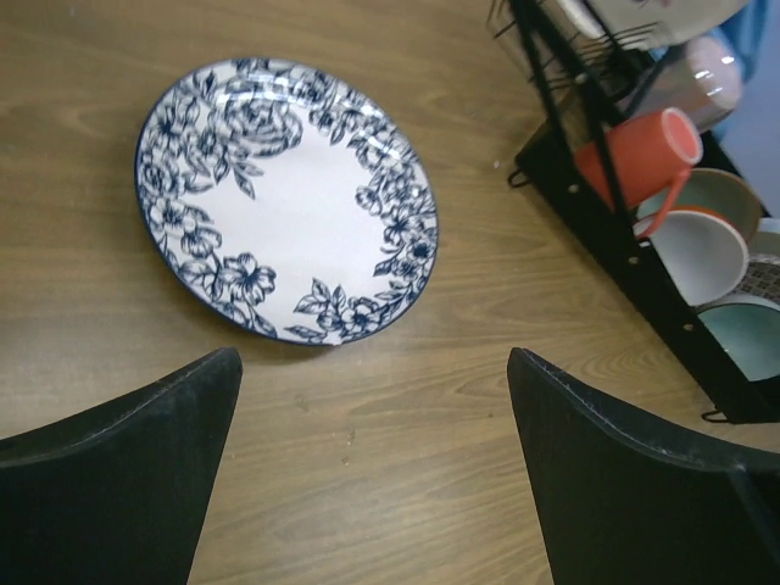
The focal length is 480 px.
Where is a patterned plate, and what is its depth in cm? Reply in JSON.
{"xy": [285, 198], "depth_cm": 33.9}
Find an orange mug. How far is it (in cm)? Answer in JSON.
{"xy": [656, 146], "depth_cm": 42.8}
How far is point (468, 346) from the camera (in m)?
0.415
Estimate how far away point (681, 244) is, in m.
0.484
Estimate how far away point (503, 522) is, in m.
0.387
